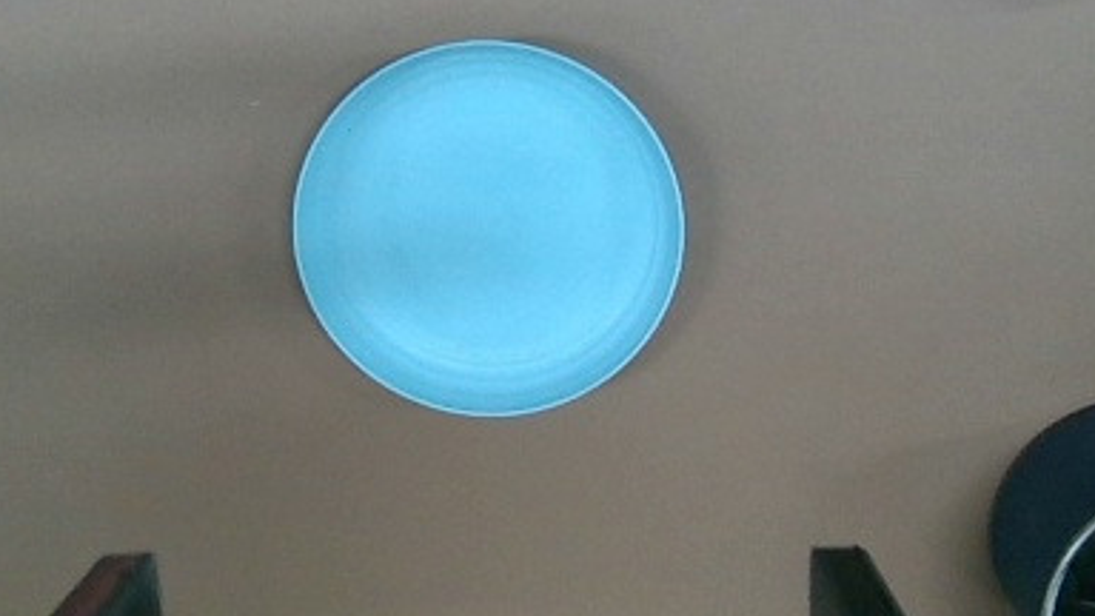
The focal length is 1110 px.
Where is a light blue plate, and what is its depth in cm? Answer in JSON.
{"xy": [489, 201], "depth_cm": 58.6}
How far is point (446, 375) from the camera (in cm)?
60.2
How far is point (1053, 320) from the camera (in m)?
0.60
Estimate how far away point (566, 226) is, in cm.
58.8
